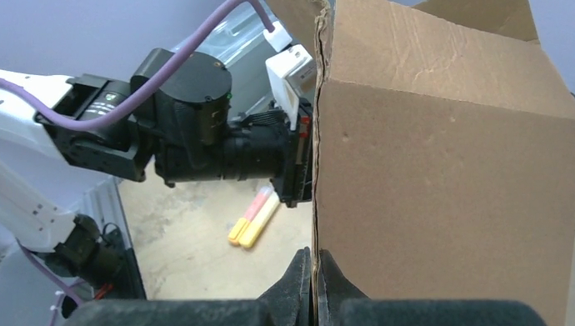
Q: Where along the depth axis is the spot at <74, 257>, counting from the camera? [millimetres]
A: 592 millimetres
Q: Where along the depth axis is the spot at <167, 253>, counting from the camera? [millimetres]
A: 674 millimetres
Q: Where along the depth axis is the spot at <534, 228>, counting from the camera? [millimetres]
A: 182 millimetres
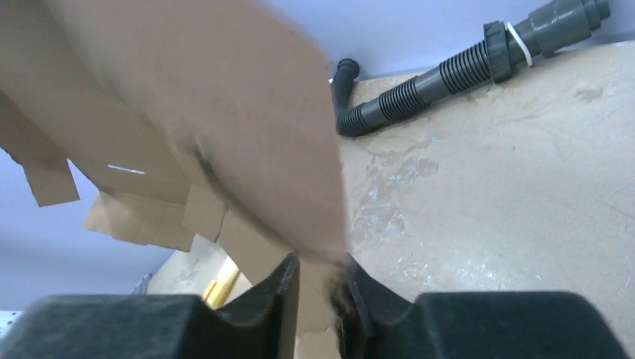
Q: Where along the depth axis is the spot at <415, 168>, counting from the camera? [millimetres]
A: 397 millimetres
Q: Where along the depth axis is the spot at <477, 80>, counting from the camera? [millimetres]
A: 394 millimetres
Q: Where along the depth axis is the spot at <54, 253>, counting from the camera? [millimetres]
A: 770 millimetres
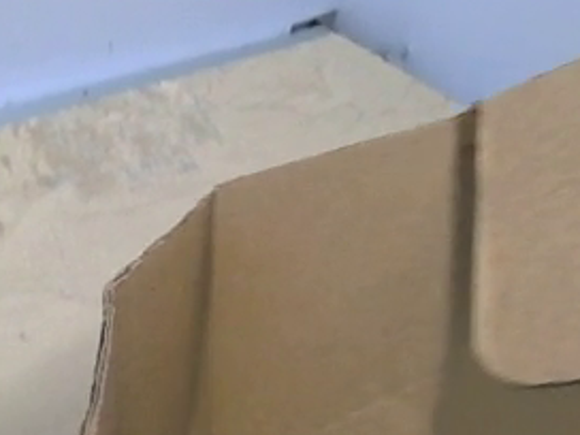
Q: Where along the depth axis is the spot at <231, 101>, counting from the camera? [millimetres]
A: 623 millimetres
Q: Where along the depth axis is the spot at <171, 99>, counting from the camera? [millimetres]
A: 599 millimetres
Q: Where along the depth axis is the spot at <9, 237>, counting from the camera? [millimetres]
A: 438 millimetres
